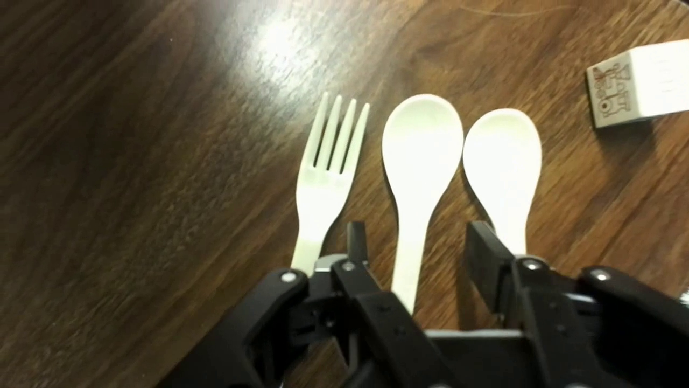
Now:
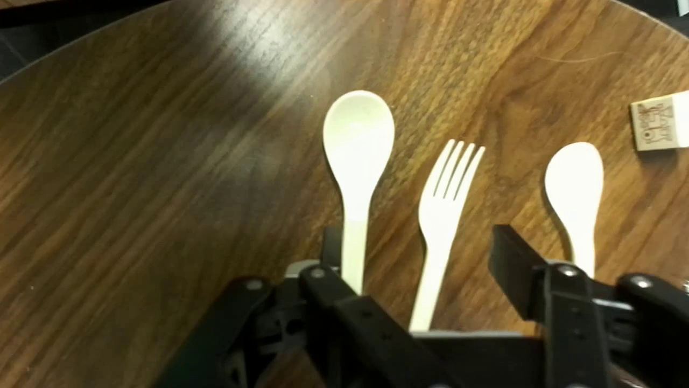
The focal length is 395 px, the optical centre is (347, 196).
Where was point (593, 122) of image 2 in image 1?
[536, 90]
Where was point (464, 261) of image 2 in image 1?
hidden
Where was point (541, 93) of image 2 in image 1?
[465, 51]
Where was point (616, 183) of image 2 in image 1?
[567, 168]
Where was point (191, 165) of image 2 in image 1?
[22, 111]
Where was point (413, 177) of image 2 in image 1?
[293, 142]
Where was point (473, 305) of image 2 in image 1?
hidden
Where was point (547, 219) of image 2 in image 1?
[469, 206]
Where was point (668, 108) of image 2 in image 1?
[625, 67]
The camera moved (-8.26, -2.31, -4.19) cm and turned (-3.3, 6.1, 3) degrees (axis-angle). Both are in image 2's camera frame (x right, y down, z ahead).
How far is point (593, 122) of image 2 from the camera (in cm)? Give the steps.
Match in image 1: (536, 90)
Lens distortion: small
With the camera's turn undone = (536, 90) rotated by (3.3, -6.1, -3) degrees = (483, 62)
Shift in x = 483 - 593 = -110 px
Pixels from centre = 483 - 347 = 136 px
Depth = (focal length × move right - pixels from centre × move ahead) / shift = (395 × (-8.26) - 136 × (-4.19)) / (-110) = (-3262.7 - (-569.84)) / (-110) = -2692.86 / (-110) = 24.5 cm
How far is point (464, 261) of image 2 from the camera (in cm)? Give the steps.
Match in image 1: hidden, so can't triangulate
Estimated depth ≈ 22.9 cm
